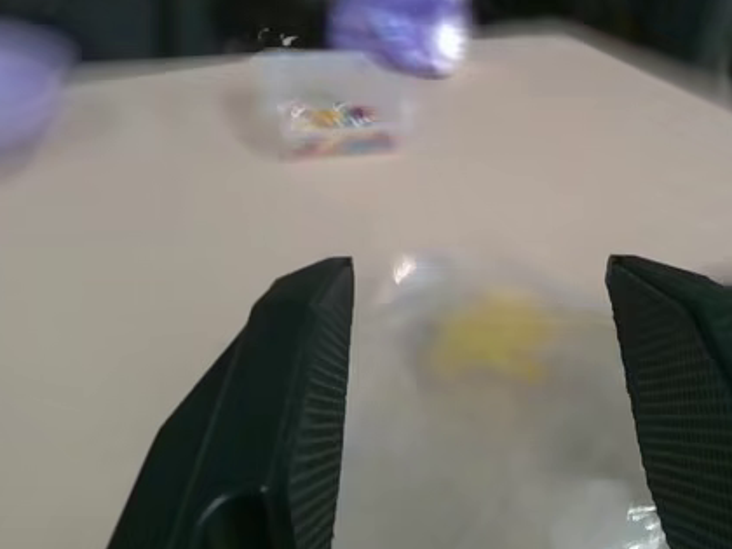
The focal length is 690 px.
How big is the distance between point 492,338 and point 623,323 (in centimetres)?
24.1

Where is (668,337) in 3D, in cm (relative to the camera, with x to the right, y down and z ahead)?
(3.5, 0.7, 7.8)

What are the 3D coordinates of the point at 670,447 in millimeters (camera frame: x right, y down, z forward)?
(35, 20, 77)

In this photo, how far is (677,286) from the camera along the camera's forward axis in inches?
3.17

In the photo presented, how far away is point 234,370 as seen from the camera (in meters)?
0.071

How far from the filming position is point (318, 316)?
79 mm

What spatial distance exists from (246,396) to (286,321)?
11 mm

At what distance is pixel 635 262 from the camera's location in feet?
0.310

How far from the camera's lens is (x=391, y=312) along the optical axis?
0.340 metres

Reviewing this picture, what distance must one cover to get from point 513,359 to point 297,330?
0.260 m

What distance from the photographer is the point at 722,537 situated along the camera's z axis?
66 mm

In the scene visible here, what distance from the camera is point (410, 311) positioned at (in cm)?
34.3

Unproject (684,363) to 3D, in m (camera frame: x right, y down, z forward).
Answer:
(0.035, 0.010, 0.074)

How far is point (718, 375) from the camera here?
0.066 metres

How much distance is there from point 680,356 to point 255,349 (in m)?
0.046

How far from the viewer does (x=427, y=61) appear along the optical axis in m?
0.690

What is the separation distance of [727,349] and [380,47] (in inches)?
27.18
